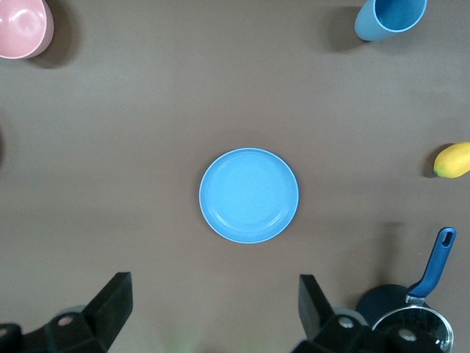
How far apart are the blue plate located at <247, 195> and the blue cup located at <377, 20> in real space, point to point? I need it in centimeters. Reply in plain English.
The segment joining the blue plate located at <247, 195> and the blue cup located at <377, 20> has a length of 37.3 cm.
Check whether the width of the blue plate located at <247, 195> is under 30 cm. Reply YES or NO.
YES
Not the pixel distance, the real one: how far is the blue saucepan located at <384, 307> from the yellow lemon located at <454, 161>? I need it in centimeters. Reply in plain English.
The blue saucepan located at <384, 307> and the yellow lemon located at <454, 161> are 32.1 cm apart.
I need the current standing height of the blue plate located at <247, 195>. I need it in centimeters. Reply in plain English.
As it sits, the blue plate located at <247, 195> is 1.9 cm tall.
